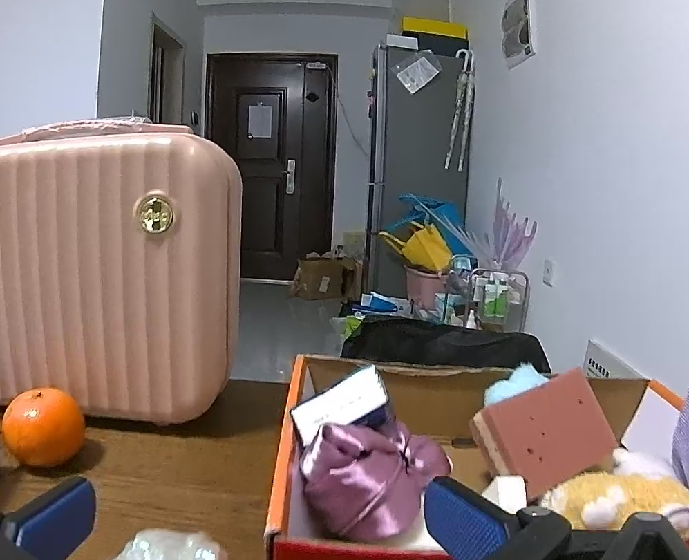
Along the camera's viewing axis, the yellow plush toy seen at 617,497 is 25.2 centimeters out.
Along the camera's viewing axis, the orange cardboard box seen at 280,466 is 23.2 centimeters out.
Along the camera's viewing axis, the small blue-white packet seen at 341,407 is 27.5 centimeters out.
Along the camera's viewing axis, the brown-red sponge seen at 548,438 is 32.1 centimeters out.
Along the camera's viewing axis, the purple satin pouch seen at 361,473 is 24.1 centimeters out.
Along the camera's viewing axis, the pink ribbed suitcase seen at 71,279 is 35.3 centimeters out.
The surface at 338,319 is at a depth of 307.5 centimeters.
